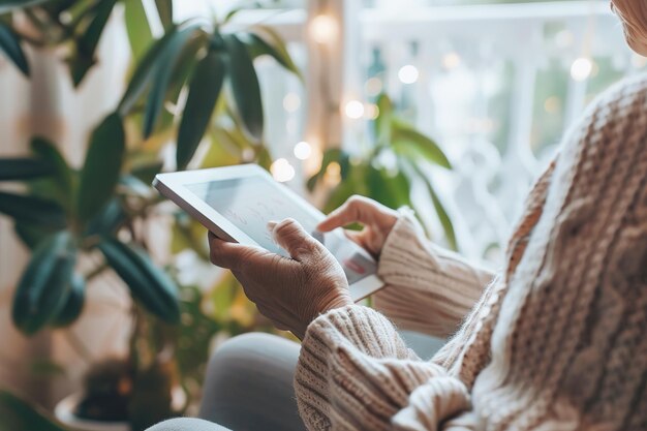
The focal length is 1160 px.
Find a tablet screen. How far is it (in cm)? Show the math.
Position in the image: (276, 208)
Edge pixels: (185, 185), (375, 268)
Apparent size = sqrt((375 - 185)**2 + (268 - 185)**2) = 207 px
Physical size ~ 18.5 cm
Distance from the camera = focal length * physical size / apparent size = 1160 * 18.5 / 207 = 103.7 cm
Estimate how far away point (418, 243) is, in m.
1.097
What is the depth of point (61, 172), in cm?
145.7
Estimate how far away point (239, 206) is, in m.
1.008
